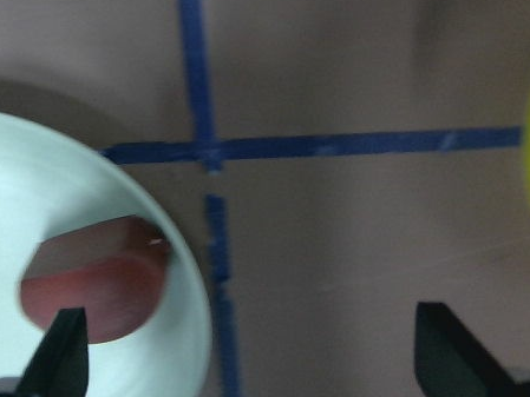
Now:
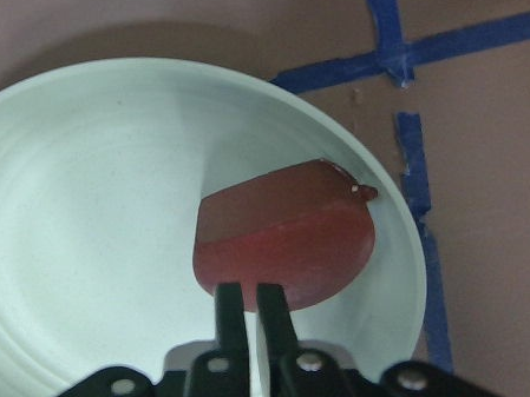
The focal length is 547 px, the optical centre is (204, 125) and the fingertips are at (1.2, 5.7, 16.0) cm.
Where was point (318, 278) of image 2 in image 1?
[111, 313]
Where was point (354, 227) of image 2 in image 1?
[144, 273]
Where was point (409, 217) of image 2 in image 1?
[196, 274]
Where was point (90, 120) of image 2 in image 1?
out of view
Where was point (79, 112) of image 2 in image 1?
out of view
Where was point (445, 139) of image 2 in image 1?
[243, 222]
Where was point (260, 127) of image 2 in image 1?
[91, 185]
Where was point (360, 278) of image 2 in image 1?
[155, 322]
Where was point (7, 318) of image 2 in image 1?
out of view
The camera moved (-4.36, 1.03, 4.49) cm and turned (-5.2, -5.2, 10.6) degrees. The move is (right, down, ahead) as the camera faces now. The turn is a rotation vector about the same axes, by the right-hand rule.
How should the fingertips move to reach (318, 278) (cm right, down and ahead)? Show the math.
In image 1: (111, 313)
Lens distortion: small
Without the rotation = (111, 313) rotated by (5.2, 5.2, -10.6) degrees = (193, 267)
Shift in x = 193 - 318 = -125 px
Pixels from centre = 193 - 204 = -11 px
Depth = (focal length · move right - pixels from centre · move ahead) / shift = (547 · (-4.36) - (-11) · 4.49) / (-125) = (-2384.92 - (-49.39)) / (-125) = -2335.53 / (-125) = 18.7 cm
Right of the camera = (x - centre x) · depth / focal length = (318 - 204) · 18.7 / 547 = 3.9 cm
Down from the camera = (y - centre y) · depth / focal length = (278 - 125) · 18.7 / 547 = 5.2 cm
Offset = (right, down, depth) - fingertips = (3.9, 5.2, 18.7) - (1.2, 5.7, 16.0) = (2.7, -0.5, 2.7) cm
Is that point where the fingertips would close? no
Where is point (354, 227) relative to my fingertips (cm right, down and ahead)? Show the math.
In image 1: (144, 273)
Lens distortion: small
Without the rotation = (144, 273) rotated by (5.2, 5.2, -10.6) degrees = (217, 224)
Shift in x = 217 - 354 = -137 px
Pixels from centre = 217 - 204 = 13 px
Depth = (focal length · move right - pixels from centre · move ahead) / shift = (547 · (-4.36) - 13 · 4.49) / (-137) = (-2384.92 - 58.37) / (-137) = -2443.29 / (-137) = 17.8 cm
Right of the camera = (x - centre x) · depth / focal length = (354 - 204) · 17.8 / 547 = 4.9 cm
Down from the camera = (y - centre y) · depth / focal length = (227 - 125) · 17.8 / 547 = 3.3 cm
Offset = (right, down, depth) - fingertips = (4.9, 3.3, 17.8) - (1.2, 5.7, 16.0) = (3.7, -2.4, 1.8) cm
Is that point where the fingertips would close? no
